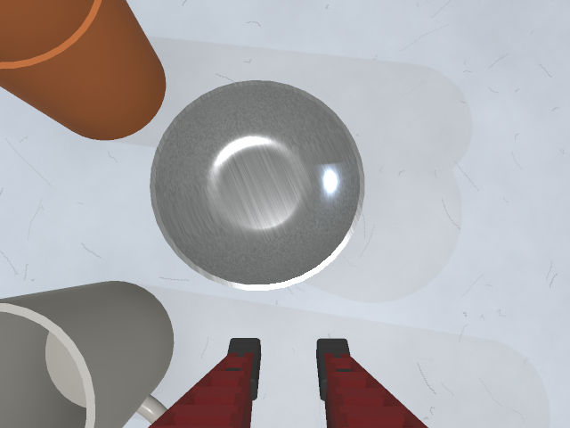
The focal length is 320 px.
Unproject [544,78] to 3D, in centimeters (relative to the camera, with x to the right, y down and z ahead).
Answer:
(19.4, -10.2, 24.0)

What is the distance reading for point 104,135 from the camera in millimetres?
209

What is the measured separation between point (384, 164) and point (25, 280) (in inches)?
9.78

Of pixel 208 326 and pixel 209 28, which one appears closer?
pixel 208 326

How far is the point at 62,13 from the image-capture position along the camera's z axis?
0.200 m

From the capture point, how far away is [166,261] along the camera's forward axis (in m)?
0.210

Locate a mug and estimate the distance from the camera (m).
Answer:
(102,347), 0.127 m

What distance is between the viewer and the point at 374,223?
22.0 cm

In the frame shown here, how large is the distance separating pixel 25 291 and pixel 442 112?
0.306m

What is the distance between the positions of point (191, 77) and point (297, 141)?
9.0 centimetres

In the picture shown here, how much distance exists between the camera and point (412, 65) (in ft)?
0.773

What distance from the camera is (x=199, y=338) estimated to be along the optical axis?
0.205 metres

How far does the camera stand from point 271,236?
0.211 meters

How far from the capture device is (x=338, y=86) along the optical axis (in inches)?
9.08

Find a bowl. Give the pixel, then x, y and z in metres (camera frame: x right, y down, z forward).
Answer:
(256, 185), at (-0.019, -0.019, 0.215)

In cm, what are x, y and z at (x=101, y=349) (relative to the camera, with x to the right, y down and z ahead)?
(-7.2, 5.3, 12.6)

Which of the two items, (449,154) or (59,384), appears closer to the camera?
(59,384)

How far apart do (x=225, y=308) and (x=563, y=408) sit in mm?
231
